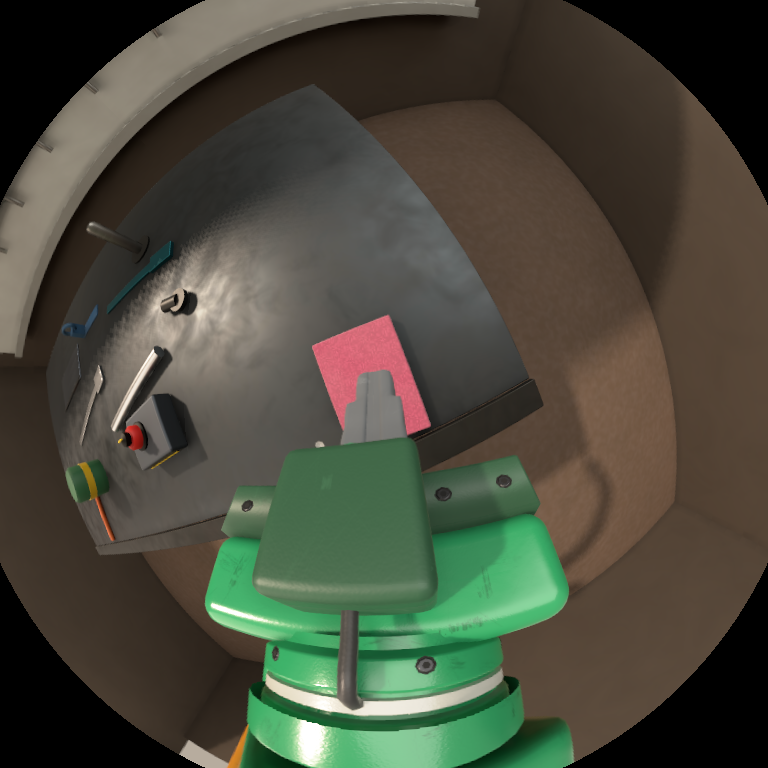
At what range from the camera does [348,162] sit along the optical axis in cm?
30.3

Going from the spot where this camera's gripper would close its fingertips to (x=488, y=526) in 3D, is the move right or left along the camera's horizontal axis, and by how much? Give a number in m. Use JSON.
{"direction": "right", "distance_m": 0.030}

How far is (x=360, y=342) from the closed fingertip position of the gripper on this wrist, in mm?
147

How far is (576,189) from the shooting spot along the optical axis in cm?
100.3

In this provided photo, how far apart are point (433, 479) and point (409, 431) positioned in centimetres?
22.7

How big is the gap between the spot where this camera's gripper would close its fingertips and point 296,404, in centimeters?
19.6

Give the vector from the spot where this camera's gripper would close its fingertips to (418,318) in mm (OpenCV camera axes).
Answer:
(46, -85, 148)

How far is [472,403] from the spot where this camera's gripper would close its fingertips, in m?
0.19

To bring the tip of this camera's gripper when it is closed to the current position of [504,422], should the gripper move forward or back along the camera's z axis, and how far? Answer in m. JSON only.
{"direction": "forward", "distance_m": 0.134}

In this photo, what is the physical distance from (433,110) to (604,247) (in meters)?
1.50

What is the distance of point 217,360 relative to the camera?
32.5 cm

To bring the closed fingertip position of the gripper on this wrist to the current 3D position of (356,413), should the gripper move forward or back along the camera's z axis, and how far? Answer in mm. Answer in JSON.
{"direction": "back", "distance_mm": 41}

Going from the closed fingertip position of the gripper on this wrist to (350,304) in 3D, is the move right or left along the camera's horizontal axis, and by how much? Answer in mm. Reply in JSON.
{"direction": "left", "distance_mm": 39}

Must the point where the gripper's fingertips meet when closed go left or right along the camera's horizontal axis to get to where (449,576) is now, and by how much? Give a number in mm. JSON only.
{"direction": "right", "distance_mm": 18}

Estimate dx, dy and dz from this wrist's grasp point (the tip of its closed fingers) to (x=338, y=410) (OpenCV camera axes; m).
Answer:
(-0.050, 0.027, 0.139)

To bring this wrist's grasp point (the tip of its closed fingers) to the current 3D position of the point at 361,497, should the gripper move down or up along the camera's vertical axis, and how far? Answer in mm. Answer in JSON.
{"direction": "down", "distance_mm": 17}

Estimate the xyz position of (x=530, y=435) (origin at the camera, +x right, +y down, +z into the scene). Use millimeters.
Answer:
(715, 251, 1089)

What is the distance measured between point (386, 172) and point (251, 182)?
24.5cm

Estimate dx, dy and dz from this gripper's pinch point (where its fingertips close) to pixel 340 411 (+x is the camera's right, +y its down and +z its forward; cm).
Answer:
(-4.8, 2.9, 13.9)

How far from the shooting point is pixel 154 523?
353mm
